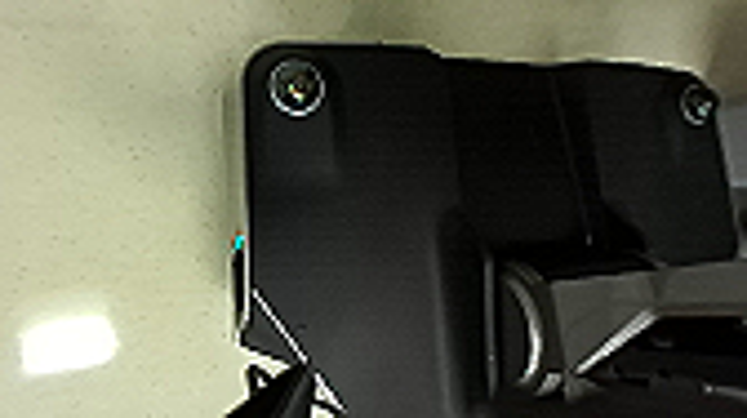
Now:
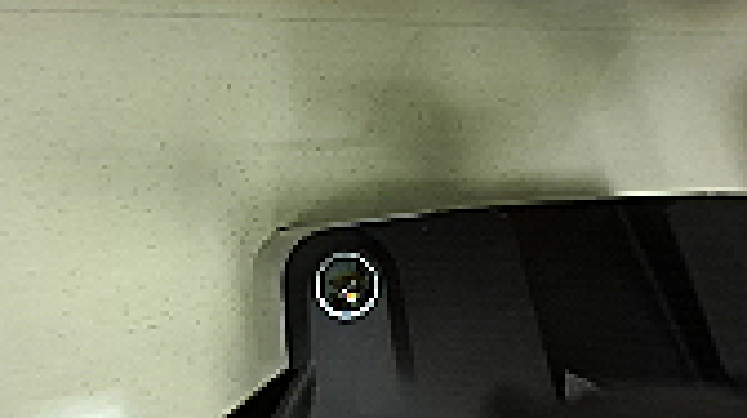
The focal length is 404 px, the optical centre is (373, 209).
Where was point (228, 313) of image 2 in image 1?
[203, 150]
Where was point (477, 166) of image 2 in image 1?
[441, 42]
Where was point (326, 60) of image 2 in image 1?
out of view
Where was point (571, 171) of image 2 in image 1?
[528, 57]
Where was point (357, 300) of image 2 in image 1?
[304, 99]
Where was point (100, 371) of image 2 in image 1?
[89, 187]
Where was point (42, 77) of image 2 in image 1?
out of view
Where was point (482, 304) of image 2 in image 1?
[410, 121]
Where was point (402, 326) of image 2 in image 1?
[341, 128]
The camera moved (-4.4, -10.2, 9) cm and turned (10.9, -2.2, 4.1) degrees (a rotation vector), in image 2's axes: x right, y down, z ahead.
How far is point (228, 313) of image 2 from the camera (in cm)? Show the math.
Match in image 1: (203, 150)
Lens distortion: small
Corrected for the turn = (203, 150) rotated by (-10.9, 2.2, -4.1) degrees = (221, 239)
Parallax in y = 239 - 313 = -74 px
Pixels from centre = 239 - 209 = 30 px
Depth = (focal length · move down - pixels from centre · move ahead) / parallax = (404 · (-10.2) - 30 · 9) / (-74) = (-4120.8 - 270) / (-74) = -4390.8 / (-74) = 59.3 cm
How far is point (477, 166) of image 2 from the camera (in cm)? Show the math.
Match in image 1: (441, 42)
Lens distortion: small
Corrected for the turn = (441, 42) rotated by (-10.9, 2.2, -4.1) degrees = (444, 121)
Parallax in y = 121 - 166 = -45 px
Pixels from centre = 121 - 209 = -88 px
Depth = (focal length · move down - pixels from centre · move ahead) / parallax = (404 · (-10.2) - (-88) · 9) / (-45) = (-4120.8 - (-792)) / (-45) = -3328.8 / (-45) = 74.0 cm
